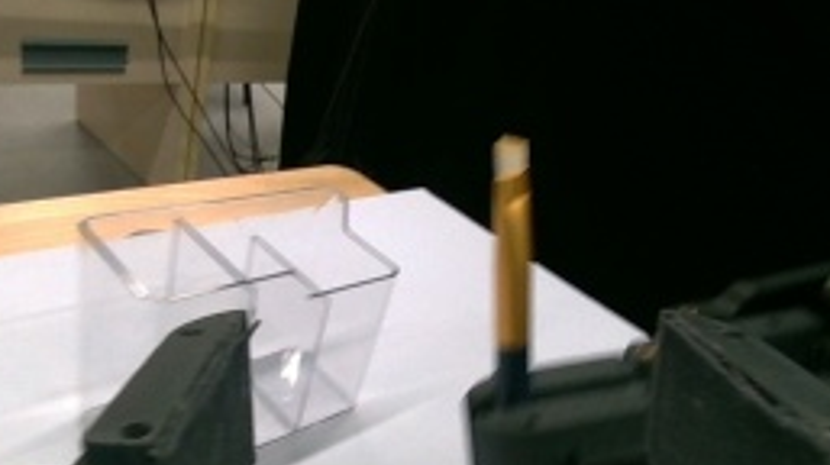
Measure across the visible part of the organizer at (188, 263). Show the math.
Actual size ~ 13.0 cm
Edge pixels: (82, 316), (382, 316)
Size in pixels = 382 - 82 = 300 px
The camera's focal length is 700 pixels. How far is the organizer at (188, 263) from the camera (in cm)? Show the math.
Depth = focal length * actual size / size in pixels = 700 * 13.0 / 300 = 30.3 cm
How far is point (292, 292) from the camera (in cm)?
28.0
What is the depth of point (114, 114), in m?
1.792
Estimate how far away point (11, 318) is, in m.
0.364
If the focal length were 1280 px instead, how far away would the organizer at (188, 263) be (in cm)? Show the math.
Depth = focal length * actual size / size in pixels = 1280 * 13.0 / 300 = 55.5 cm
